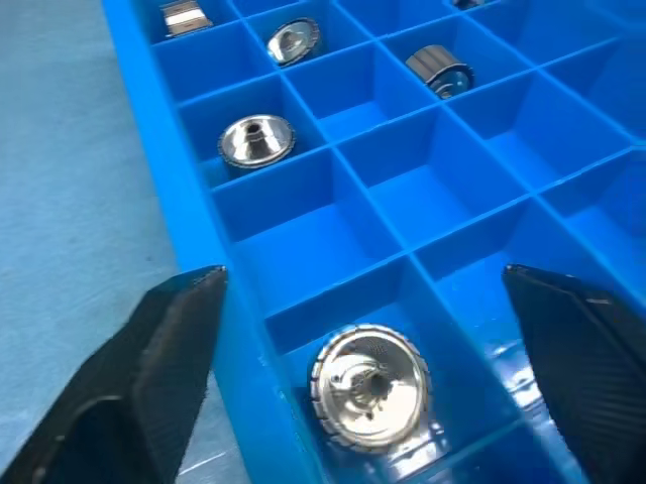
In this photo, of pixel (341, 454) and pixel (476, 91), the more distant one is pixel (476, 91).
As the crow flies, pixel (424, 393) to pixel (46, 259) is 0.18m.
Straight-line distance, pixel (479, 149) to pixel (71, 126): 0.24m.
